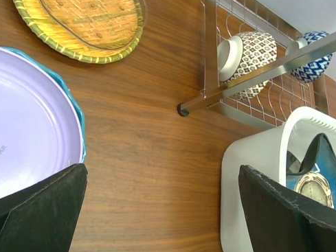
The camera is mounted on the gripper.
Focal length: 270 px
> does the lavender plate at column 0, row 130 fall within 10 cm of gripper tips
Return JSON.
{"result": false}
